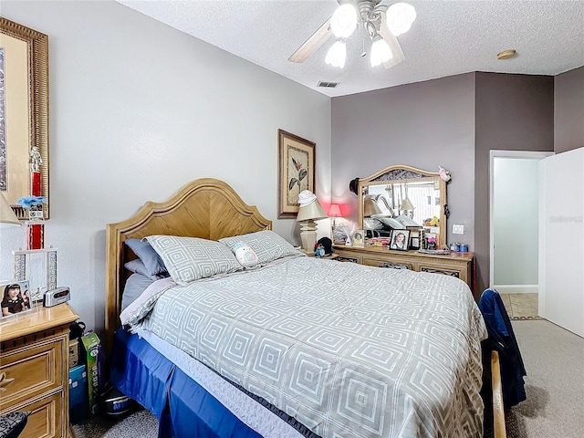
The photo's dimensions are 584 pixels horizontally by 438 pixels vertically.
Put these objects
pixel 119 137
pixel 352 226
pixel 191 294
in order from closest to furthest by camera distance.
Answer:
pixel 191 294, pixel 119 137, pixel 352 226

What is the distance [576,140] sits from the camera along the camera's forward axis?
11.1 feet

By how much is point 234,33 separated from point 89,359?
8.96 feet

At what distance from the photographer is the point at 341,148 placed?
14.4ft

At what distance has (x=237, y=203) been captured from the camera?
304cm

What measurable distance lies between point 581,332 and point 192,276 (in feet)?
12.6

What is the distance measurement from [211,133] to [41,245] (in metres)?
1.64

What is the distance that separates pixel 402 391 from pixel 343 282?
1.13 meters

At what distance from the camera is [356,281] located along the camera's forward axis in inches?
79.2

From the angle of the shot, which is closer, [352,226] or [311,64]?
[311,64]

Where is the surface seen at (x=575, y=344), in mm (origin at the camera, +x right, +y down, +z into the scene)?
(2722, 1205, 2912)

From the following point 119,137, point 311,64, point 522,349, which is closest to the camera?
point 119,137

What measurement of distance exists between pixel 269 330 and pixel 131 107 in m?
2.06

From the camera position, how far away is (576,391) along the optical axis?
2180 millimetres

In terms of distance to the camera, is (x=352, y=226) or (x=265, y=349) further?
(x=352, y=226)

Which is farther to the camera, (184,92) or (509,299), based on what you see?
(509,299)

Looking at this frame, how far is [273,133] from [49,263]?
251cm

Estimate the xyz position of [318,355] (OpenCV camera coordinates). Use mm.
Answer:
(93, 472, 1049)

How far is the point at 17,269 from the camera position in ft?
5.33

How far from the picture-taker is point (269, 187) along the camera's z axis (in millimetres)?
3535

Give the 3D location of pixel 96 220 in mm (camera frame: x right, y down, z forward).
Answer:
(-1385, 10, 2145)

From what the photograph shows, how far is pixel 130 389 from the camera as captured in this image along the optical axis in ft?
6.22

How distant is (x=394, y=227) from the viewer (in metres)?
3.93
